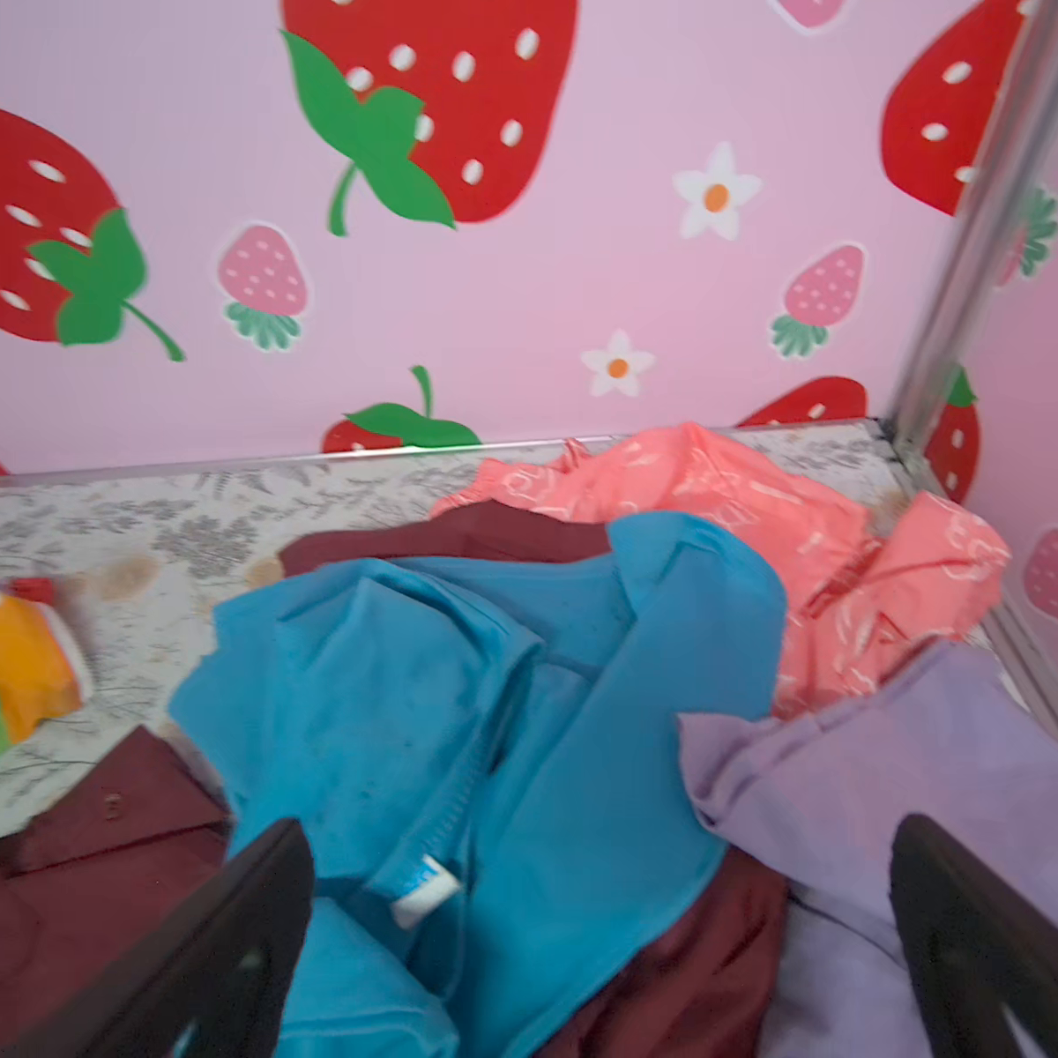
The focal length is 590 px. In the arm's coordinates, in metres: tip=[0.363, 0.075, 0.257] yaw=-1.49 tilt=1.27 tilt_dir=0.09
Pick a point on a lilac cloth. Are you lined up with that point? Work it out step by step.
Lilac cloth: at (808, 787)
Where the gripper would land if lowered vertically: (608, 1033)
Error right in the image ≈ 0.084 m
Error up in the image ≈ 0.069 m
Image right, in the arm's axes = (cos(yaw), sin(yaw)) = (cos(-1.49), sin(-1.49)) = (0.081, -0.997)
Image up, in the arm's axes = (-sin(yaw), cos(yaw)) = (0.997, 0.081)
Move = error right × image right + error up × image up = 0.084 × (0.081, -0.997) + 0.069 × (0.997, 0.081) = (0.076, -0.078) m
Goal = tip + move = (0.363, 0.075) + (0.076, -0.078) = (0.439, -0.003) m
Length of the move = √(0.076² + (-0.078)²) = 0.109 m
Lined up (within 0.02 m)? 0.109 ≥ 0.02, so no
